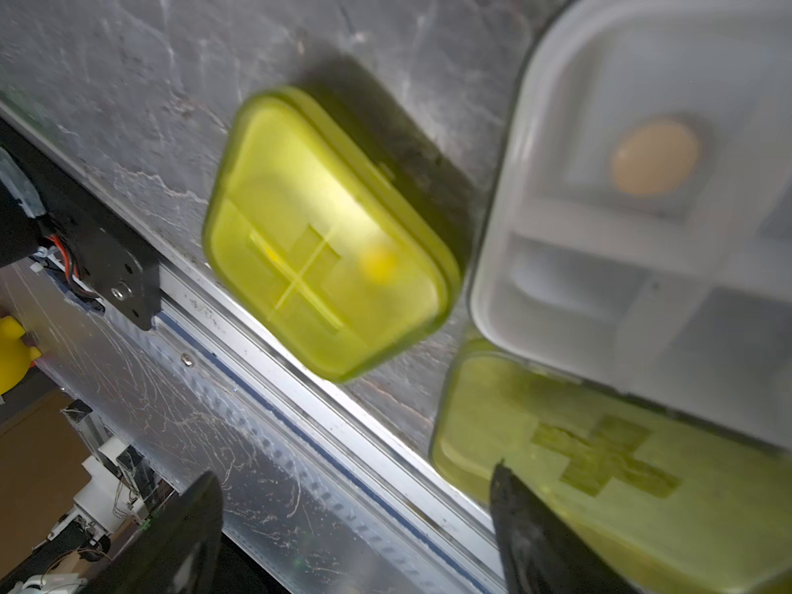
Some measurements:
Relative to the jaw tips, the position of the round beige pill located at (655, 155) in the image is higher.
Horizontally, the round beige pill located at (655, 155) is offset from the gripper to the right.
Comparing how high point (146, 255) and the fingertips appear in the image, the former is higher.
